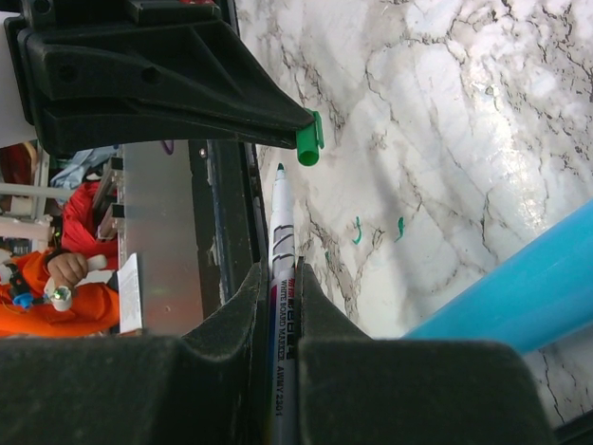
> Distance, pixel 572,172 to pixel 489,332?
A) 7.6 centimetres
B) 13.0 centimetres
A
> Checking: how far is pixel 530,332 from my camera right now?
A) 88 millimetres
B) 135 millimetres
B
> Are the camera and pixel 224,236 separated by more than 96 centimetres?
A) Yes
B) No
B
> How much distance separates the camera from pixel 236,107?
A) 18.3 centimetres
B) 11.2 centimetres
A
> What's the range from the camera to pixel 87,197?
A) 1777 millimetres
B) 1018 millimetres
B
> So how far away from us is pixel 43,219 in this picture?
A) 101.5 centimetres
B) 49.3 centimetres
A
